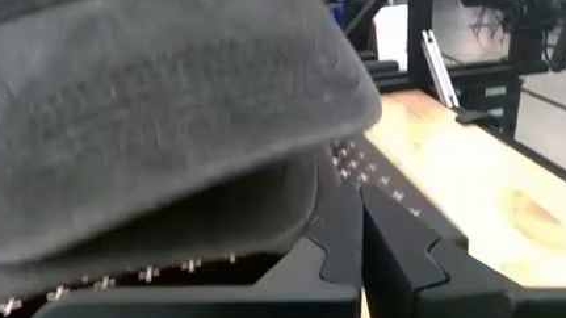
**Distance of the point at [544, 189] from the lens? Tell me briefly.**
I'd estimate 42.9 cm.

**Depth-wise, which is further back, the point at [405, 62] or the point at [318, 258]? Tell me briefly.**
The point at [405, 62] is further.

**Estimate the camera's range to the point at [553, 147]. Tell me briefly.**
I'd say 234.5 cm.

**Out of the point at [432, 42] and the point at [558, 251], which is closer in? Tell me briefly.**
I'd say the point at [558, 251].

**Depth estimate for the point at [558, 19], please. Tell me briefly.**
Looks like 74.1 cm.

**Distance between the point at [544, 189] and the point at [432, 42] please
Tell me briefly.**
It's about 38.1 cm.

